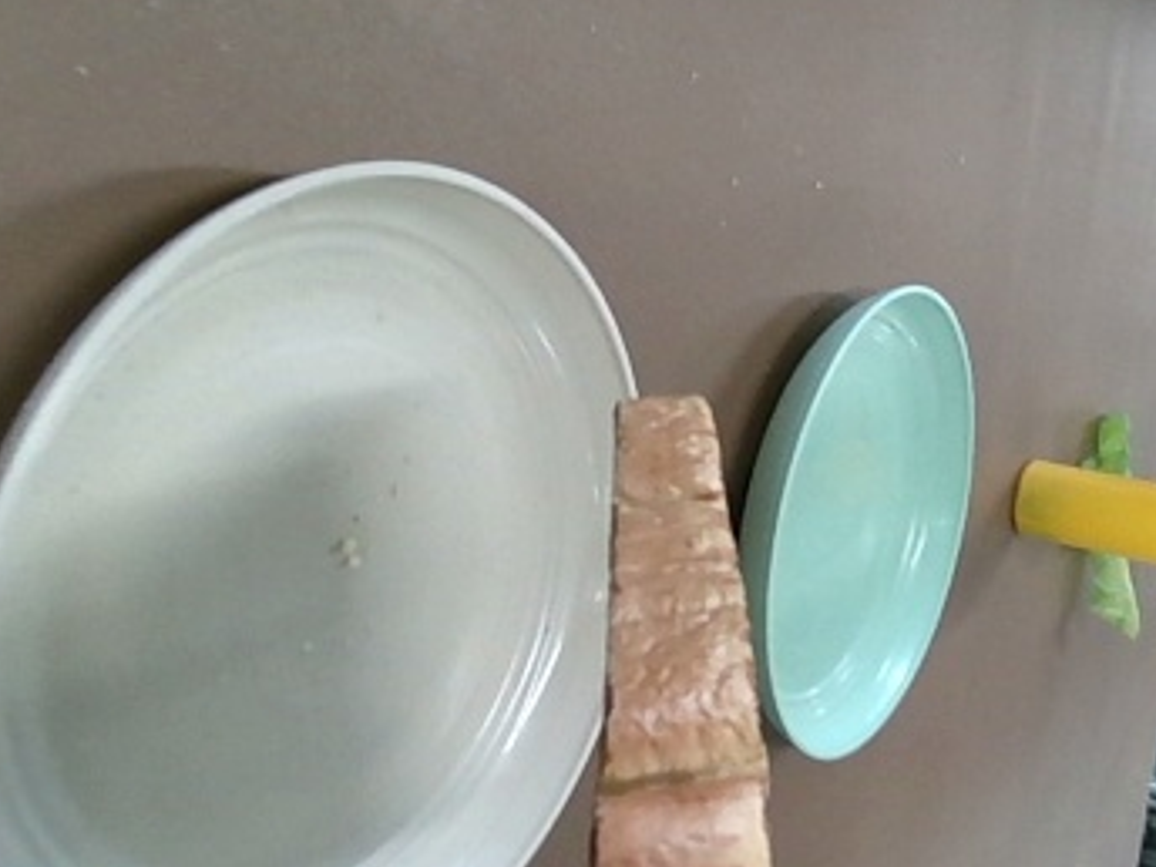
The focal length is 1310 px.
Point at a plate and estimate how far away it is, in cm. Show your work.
Location: (861, 475)
Edge pixels: (807, 752), (899, 291)
Span in pixels = sqrt((899 - 807)^2 + (752 - 291)^2) = 470 px
Physical span ≈ 19.5 cm
Distance = focal length * physical span / span in pixels = 1310 * 19.5 / 470 = 54.4 cm
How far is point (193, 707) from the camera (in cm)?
27.7
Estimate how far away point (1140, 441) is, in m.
1.108
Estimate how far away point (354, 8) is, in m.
0.287
